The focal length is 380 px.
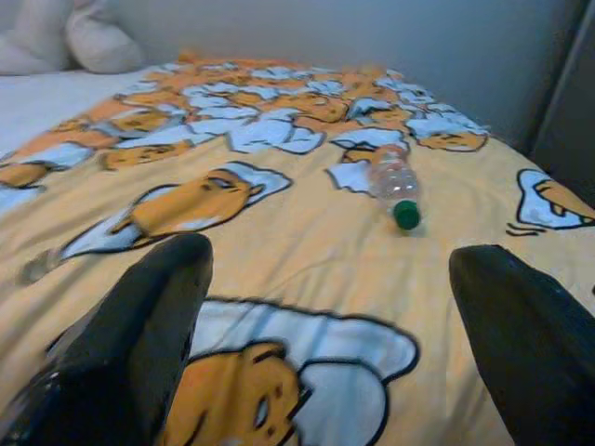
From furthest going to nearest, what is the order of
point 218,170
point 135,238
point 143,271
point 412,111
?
point 412,111, point 218,170, point 135,238, point 143,271

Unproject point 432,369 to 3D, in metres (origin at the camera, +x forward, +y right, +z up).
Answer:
(0.321, 0.114, -0.126)

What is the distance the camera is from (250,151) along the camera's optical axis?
0.60 metres

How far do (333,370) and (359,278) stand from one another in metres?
0.09

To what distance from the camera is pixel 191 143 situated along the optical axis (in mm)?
638

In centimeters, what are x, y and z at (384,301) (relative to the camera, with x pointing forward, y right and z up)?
(34.8, 7.8, -7.3)

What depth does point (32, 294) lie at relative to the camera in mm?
340

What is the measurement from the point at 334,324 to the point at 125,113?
68.9 centimetres

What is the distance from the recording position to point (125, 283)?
7.3cm

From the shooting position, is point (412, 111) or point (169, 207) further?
point (412, 111)

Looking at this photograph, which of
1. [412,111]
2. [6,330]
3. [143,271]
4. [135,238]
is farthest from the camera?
[412,111]

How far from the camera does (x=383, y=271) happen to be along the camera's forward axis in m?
0.37

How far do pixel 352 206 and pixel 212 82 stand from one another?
0.78 m

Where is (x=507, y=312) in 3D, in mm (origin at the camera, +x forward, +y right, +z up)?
(77, 43, -19)

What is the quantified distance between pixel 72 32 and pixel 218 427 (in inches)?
52.36

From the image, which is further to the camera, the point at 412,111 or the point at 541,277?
the point at 412,111

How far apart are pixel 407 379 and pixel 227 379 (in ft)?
0.50

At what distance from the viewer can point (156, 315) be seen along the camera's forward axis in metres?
0.07

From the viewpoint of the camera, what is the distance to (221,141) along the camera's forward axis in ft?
2.08

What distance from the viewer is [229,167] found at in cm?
50.6

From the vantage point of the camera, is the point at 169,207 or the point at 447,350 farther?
the point at 169,207

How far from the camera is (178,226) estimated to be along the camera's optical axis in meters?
0.42

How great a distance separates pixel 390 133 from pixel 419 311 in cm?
40.7
